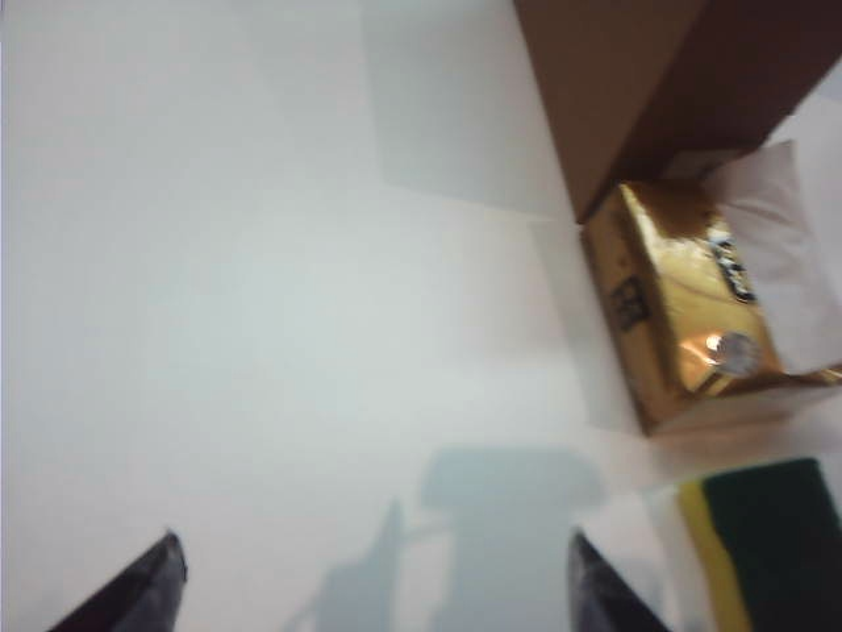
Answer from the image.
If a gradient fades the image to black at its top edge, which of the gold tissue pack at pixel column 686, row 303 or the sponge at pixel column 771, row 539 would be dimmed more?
the gold tissue pack
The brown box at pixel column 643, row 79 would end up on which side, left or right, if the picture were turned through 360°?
right
